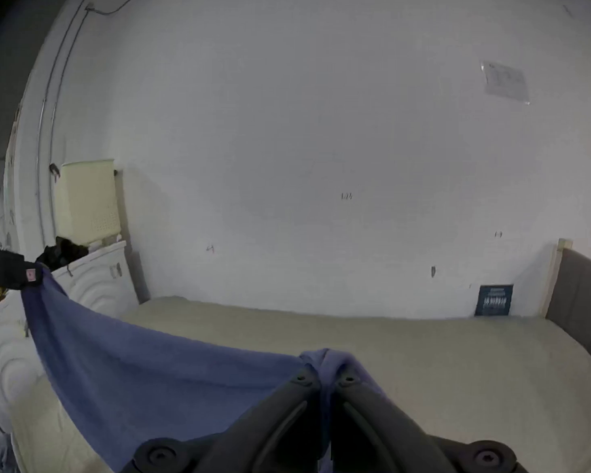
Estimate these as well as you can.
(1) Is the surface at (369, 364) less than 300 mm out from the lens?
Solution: No
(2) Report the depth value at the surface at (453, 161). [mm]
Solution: 659 mm or so.
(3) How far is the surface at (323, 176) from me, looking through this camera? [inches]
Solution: That's 32.4 in.
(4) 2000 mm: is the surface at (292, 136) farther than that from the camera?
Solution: No
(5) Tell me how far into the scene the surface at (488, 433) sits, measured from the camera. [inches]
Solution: Depth: 9.3 in.
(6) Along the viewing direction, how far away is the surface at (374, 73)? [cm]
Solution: 68.1 cm.
